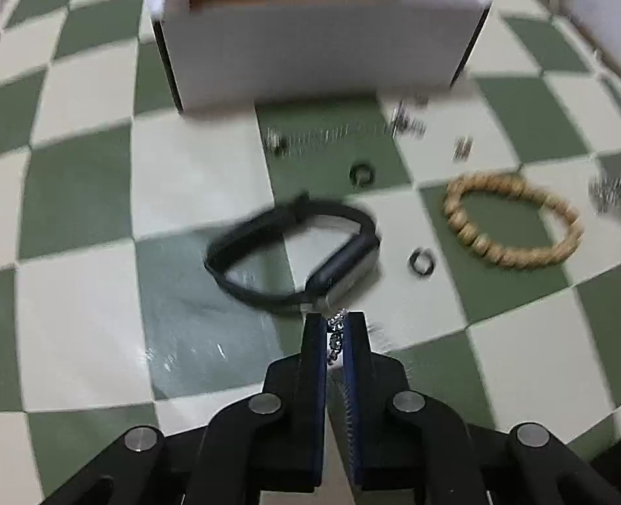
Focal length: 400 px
pixel of the open white box = (316, 51)
the checkered tabletop near (81, 194) → the spot at pixel (134, 101) length = 2.7in
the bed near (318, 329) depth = not found
more remote of the spot at pixel (550, 367) and the spot at pixel (276, 420) = the spot at pixel (550, 367)
farther target (the black watch near (296, 260), the spot at pixel (607, 185)) = the spot at pixel (607, 185)
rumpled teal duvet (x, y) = not in view
